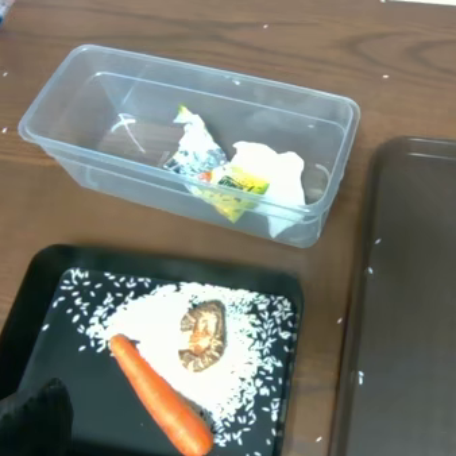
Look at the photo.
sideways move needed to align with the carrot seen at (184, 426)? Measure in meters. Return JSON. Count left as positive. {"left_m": 0.078}
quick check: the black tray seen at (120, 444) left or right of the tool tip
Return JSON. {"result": "left"}
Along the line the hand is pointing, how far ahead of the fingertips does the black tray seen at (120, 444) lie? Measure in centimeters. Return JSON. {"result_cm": 19.4}
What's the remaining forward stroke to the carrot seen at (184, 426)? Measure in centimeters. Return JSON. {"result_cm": 18.7}
